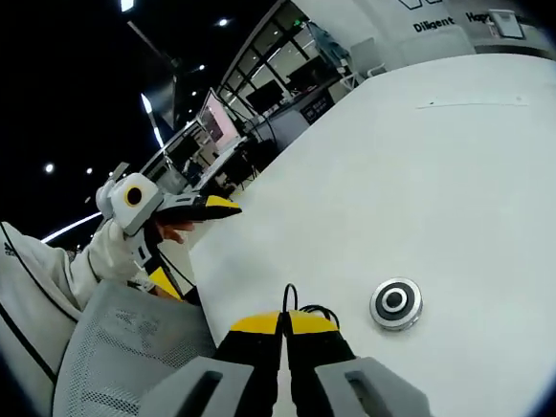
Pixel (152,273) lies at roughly 19 cm from the camera.
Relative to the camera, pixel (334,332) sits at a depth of 7 cm.
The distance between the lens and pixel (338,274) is 20 cm.
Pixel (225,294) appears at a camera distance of 30 cm.
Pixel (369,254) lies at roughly 19 cm from the camera.
